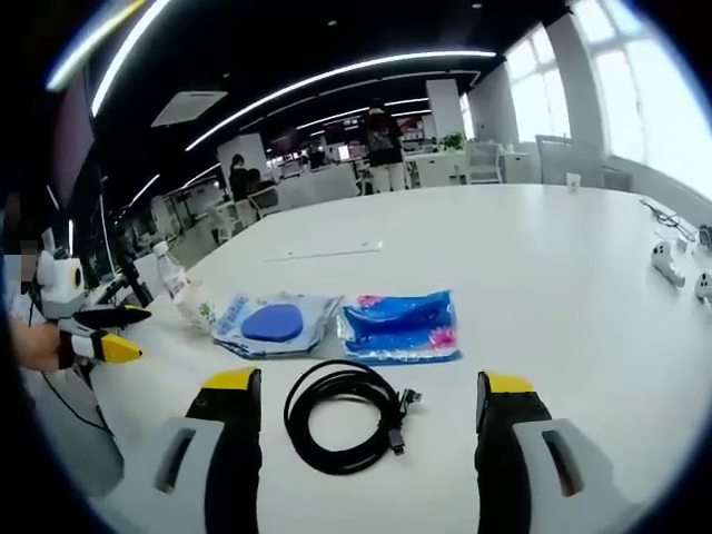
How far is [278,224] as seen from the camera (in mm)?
931

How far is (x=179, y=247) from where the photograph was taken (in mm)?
3916

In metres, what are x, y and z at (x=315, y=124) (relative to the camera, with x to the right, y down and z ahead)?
(-1.246, -3.536, 4.758)

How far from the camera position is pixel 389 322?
0.262 meters

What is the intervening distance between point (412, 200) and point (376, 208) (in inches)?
5.34

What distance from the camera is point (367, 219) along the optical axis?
69.8 centimetres

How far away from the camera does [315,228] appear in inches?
29.12

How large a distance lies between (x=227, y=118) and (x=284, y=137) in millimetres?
1606

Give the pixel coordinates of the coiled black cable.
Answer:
[345,414]

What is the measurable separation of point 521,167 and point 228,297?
3296 millimetres

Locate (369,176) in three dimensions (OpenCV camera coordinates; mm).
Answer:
(37, -1259, 2951)

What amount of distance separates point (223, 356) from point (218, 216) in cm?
332.5

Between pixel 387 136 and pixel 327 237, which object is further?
pixel 387 136

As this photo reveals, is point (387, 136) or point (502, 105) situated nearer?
point (387, 136)

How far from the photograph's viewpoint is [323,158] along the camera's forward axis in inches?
104.85

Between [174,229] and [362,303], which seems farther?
[174,229]

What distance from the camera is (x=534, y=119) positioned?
2297mm

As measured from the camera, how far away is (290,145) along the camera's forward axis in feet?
10.370
